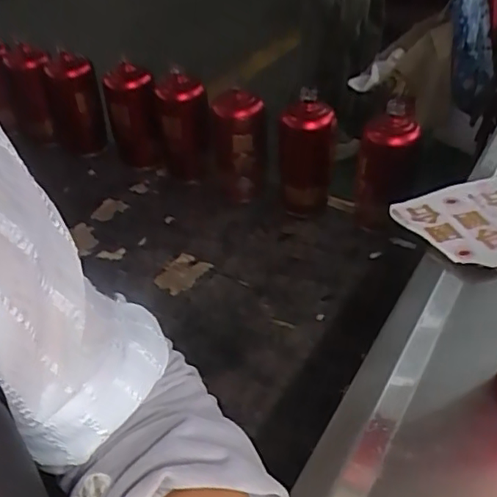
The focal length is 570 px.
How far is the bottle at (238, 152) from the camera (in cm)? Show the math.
Edges: (235, 88), (242, 203)
Real span ≈ 18.3 cm
Apparent span = √((242 - 235)² + (203 - 88)²) = 115 px
Distance from the camera = focal length × real span / apparent span = 570 × 18.3 / 115 = 90.7 cm
